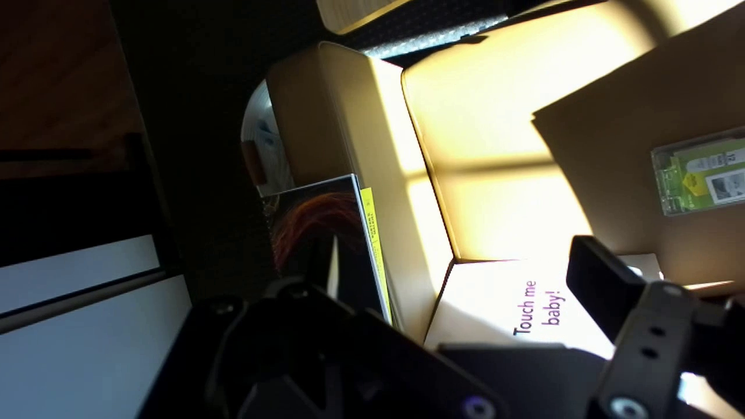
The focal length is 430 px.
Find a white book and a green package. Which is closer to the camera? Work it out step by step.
White book: pixel (495, 297), depth ≈ 64.3 cm
Green package: pixel (704, 171), depth ≈ 55.3 cm
Comparison: 55.3 < 64.3
Answer: green package
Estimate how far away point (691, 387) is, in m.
0.496
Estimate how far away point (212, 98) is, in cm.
164.4
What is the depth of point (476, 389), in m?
0.073
